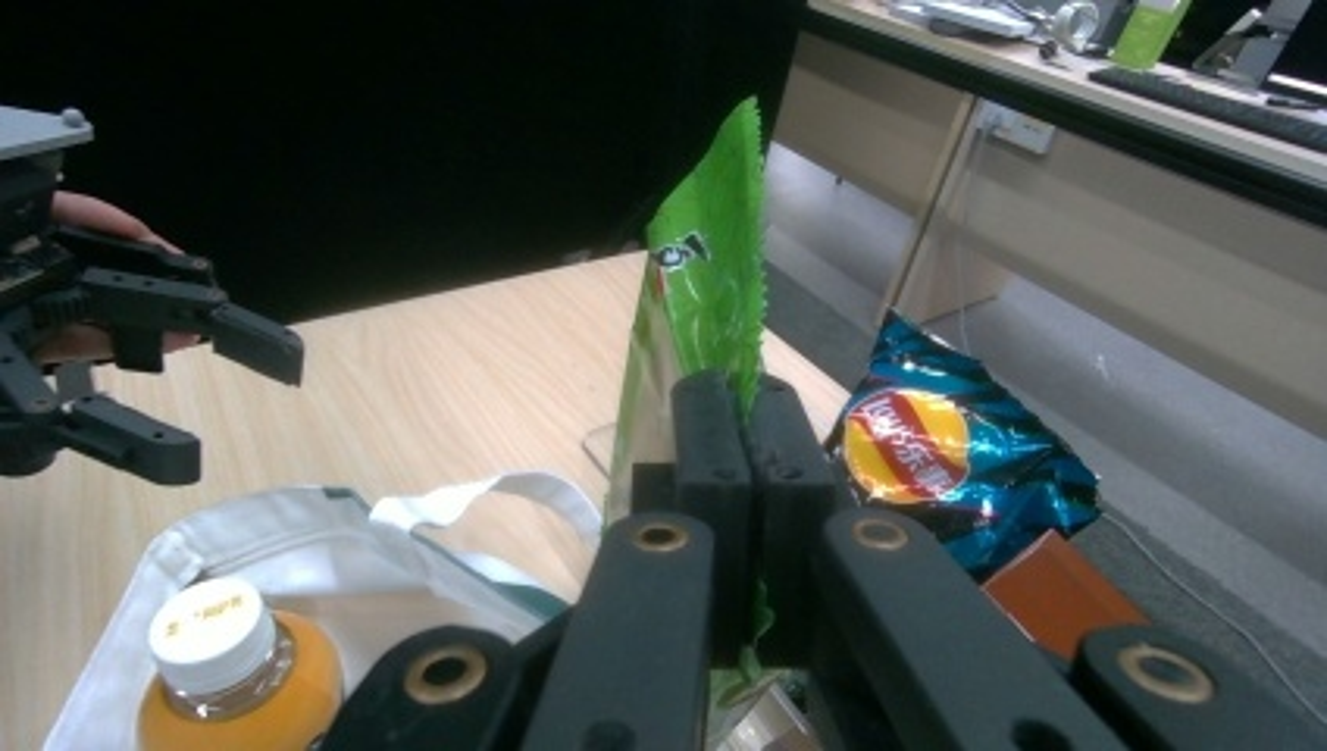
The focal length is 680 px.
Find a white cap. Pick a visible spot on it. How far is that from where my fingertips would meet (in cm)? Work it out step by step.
Where the fingertips would meet: at (717, 416), depth ≈ 11.2 cm
White cap: at (214, 627), depth ≈ 20.1 cm
Forward = object depth − fingertip depth = 20.1 − 11.2 = 8.9 cm
Right of the fingertips ≈ -14.2 cm
Down from the fingertips ≈ 6.8 cm
Straight-line distance = √(forward² + right² + down²) = √(8.9² + (-14.2)² + 6.8²) = 18.1 cm
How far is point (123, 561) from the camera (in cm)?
38.8
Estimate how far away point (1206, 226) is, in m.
1.24
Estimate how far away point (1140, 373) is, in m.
1.91
